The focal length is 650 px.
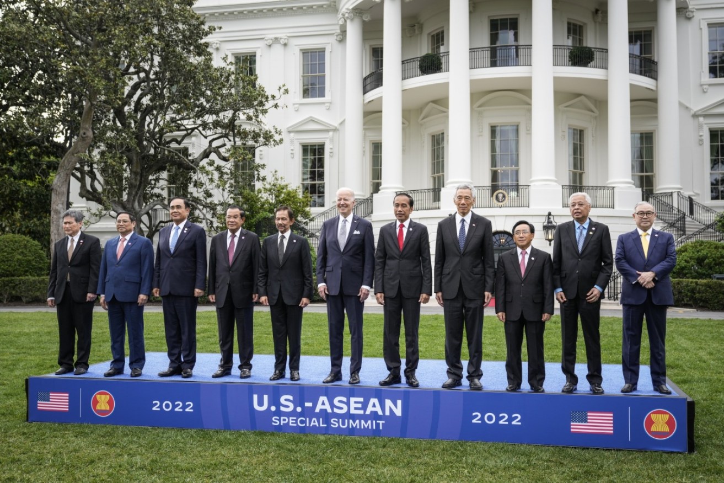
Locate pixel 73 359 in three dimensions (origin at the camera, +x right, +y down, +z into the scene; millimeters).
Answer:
(-3649, 1487, 8156)

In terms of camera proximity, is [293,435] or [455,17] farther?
[455,17]

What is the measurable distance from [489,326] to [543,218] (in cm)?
884

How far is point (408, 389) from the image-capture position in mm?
6555

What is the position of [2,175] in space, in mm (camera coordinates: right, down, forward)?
(-13951, -2557, 25062)

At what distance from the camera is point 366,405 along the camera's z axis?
6.69m

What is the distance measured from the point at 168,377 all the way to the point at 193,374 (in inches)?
11.3

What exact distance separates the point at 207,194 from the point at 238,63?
8.74 m

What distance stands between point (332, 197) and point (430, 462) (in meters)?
23.6

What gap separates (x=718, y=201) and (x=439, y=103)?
1210cm

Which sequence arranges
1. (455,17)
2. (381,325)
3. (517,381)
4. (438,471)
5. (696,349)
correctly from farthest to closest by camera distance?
(455,17)
(381,325)
(696,349)
(517,381)
(438,471)

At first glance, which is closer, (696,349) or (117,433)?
(117,433)

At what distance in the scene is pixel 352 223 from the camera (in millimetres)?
7484

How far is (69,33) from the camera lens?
20344 mm

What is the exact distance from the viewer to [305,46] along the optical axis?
29.7 m

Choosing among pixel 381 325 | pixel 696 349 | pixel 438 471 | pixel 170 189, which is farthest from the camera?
pixel 170 189

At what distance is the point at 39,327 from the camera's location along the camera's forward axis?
49.4 ft

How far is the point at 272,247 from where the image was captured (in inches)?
303

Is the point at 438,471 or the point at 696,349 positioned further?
the point at 696,349

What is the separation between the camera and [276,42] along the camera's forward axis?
1174 inches

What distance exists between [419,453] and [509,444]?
3.06ft

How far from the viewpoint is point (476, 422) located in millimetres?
6496

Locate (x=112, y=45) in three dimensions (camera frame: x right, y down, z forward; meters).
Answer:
(-7.69, -6.05, 19.92)
